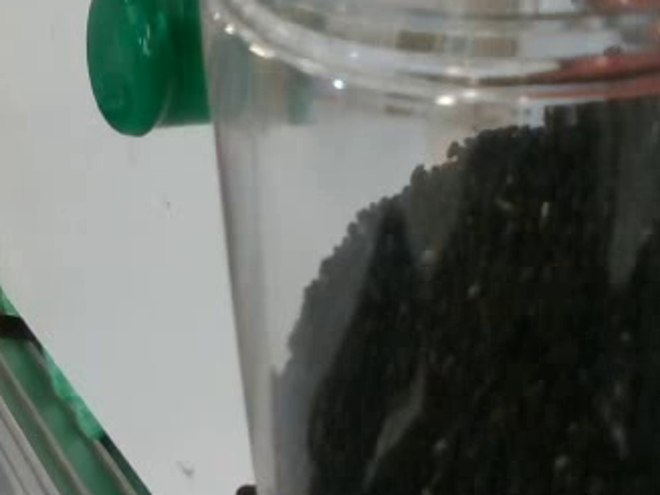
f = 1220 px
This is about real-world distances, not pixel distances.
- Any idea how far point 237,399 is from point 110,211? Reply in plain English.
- I'd say 142 mm.
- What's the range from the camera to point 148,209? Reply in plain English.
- 547 mm, roughly.
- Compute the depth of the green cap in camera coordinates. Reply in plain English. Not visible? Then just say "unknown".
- That's 270 mm.
